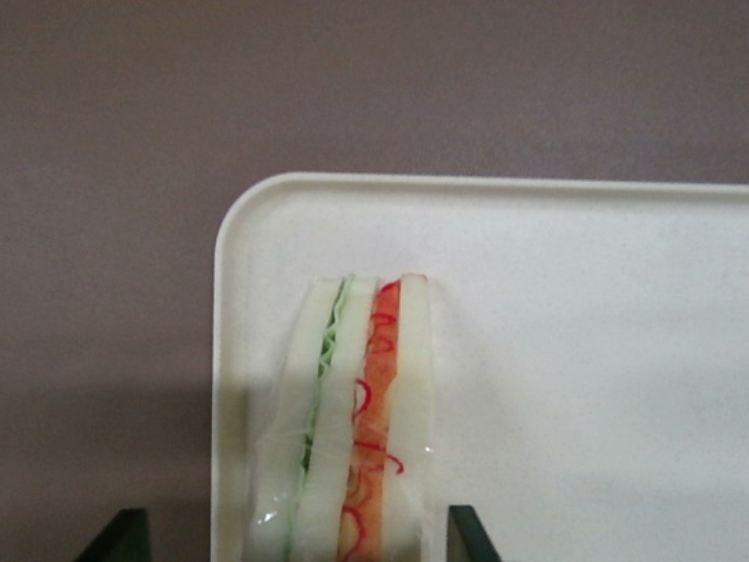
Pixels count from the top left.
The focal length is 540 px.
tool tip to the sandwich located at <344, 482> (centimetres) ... 1.1
